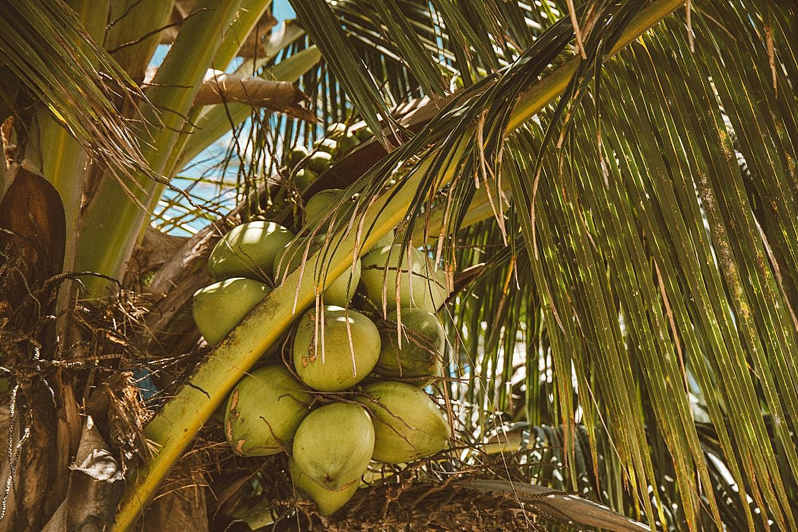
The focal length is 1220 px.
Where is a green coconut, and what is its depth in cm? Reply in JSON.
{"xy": [403, 422], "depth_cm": 270.7}
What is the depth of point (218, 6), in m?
3.018
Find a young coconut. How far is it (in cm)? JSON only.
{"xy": [265, 412], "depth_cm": 269.6}
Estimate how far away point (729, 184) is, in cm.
249.5
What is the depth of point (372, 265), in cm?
289.8
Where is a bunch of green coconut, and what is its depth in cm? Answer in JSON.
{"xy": [332, 360], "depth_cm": 265.1}
